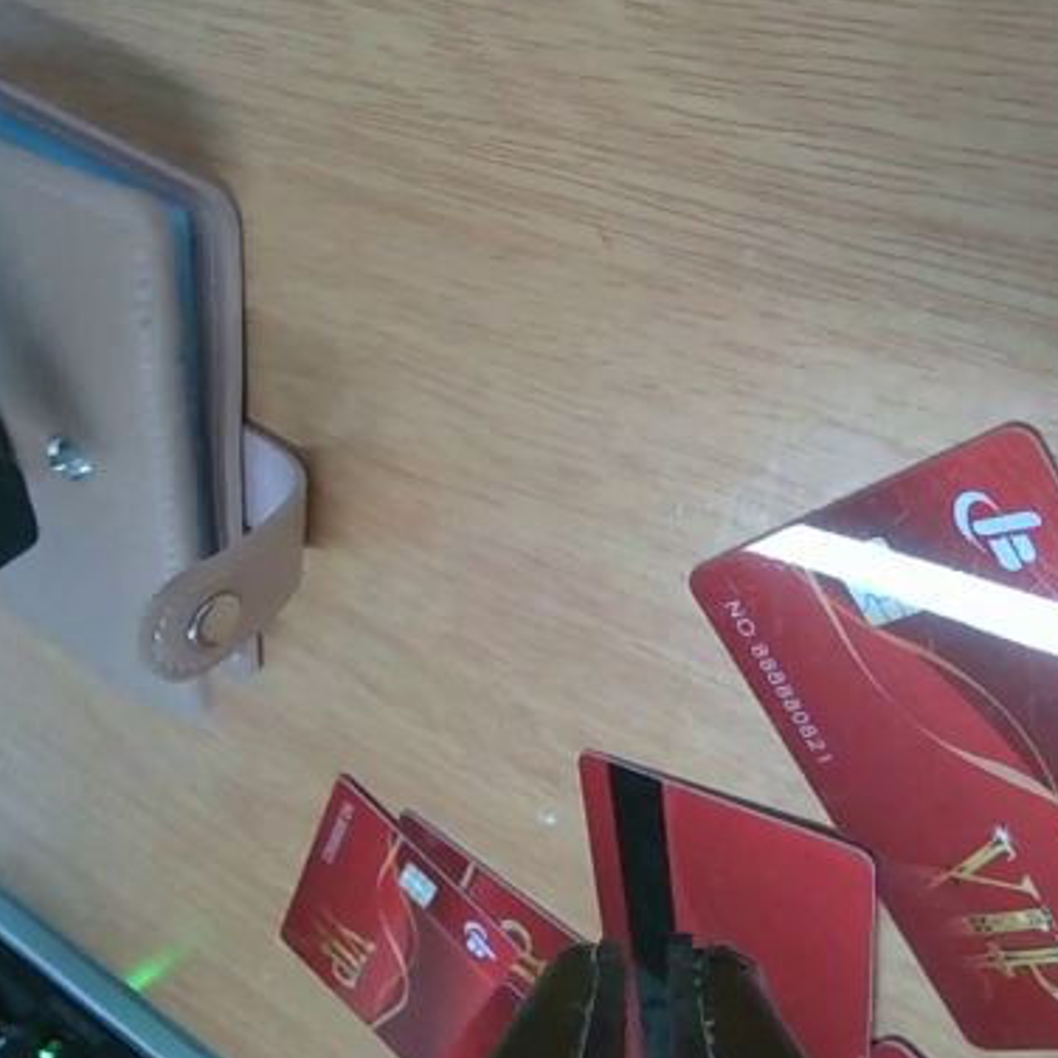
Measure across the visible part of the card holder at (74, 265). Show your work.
Actual size ≈ 12.7 cm
Edges: (31, 97), (204, 703)
Size in the image = √((204 - 31)² + (703 - 97)²) = 630 px
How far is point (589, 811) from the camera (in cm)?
19.2
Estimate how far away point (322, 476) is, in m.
0.190
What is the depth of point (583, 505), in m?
0.159
